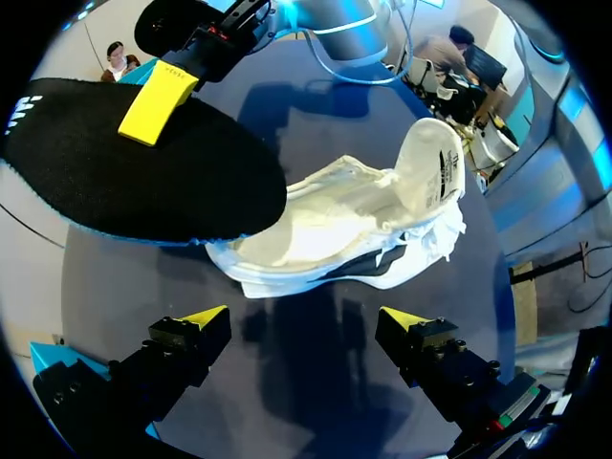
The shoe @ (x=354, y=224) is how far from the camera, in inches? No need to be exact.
9 in.

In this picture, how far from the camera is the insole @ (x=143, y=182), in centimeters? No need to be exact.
6 cm.

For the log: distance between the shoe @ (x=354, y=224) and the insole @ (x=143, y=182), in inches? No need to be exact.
8 in.

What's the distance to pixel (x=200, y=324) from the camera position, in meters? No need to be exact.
0.07 m.

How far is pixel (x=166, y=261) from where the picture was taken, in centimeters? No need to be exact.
23 cm.

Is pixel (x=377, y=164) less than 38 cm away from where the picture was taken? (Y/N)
Y.

